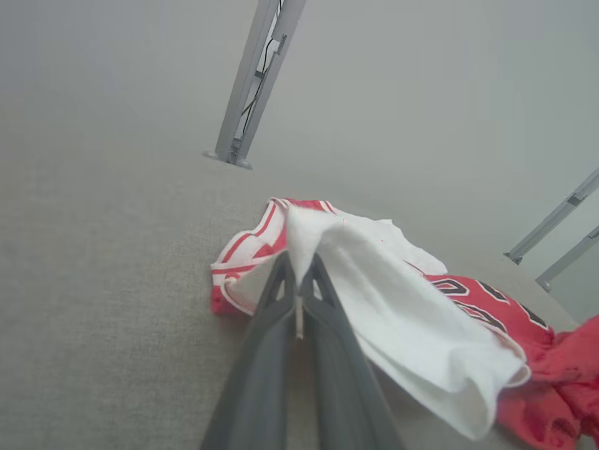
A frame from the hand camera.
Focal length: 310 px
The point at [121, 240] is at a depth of 8 in.
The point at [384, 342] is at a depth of 5 in.
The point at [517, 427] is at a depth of 8 in.
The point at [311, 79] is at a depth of 25 in.
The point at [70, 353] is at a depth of 6 in.
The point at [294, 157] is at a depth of 28 in.
